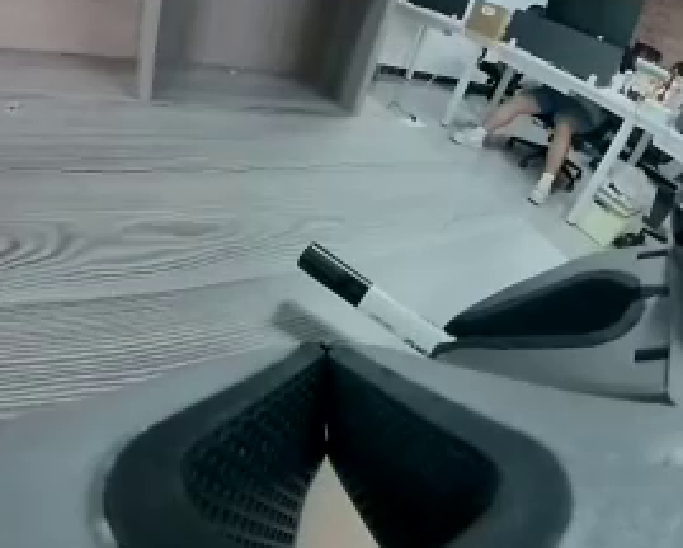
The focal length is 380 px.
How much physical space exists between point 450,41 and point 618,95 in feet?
6.919

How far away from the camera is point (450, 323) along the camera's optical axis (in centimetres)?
20.0

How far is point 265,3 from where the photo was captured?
0.400 metres

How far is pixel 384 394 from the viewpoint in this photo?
91 mm

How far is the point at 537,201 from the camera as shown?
2162 millimetres

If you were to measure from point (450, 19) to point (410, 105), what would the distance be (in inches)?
30.10

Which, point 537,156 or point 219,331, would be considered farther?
point 537,156

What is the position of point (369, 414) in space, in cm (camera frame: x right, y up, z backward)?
(0.7, -3.5, -9.8)

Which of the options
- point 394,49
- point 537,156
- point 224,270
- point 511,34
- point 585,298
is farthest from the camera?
point 394,49

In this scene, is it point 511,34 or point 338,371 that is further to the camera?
point 511,34

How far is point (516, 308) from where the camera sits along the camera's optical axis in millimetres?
187

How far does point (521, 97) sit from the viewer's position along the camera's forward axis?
235.5cm

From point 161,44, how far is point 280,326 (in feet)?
1.305

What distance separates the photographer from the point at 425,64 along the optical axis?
335.6 cm

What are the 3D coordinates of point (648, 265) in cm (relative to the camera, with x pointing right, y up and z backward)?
(13.5, -0.4, -14.7)

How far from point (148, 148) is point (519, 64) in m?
2.480

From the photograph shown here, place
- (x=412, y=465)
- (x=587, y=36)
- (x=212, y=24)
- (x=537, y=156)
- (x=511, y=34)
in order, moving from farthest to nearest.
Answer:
(x=537, y=156) > (x=511, y=34) > (x=587, y=36) > (x=212, y=24) > (x=412, y=465)

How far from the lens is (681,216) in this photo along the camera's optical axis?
0.123m

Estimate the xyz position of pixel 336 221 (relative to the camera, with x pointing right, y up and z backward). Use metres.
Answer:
(-0.004, 0.038, -0.279)

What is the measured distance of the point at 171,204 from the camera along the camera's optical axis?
23.6 cm

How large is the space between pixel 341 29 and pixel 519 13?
2362 mm

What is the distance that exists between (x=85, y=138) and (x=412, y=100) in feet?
10.150

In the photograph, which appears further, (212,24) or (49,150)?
(212,24)
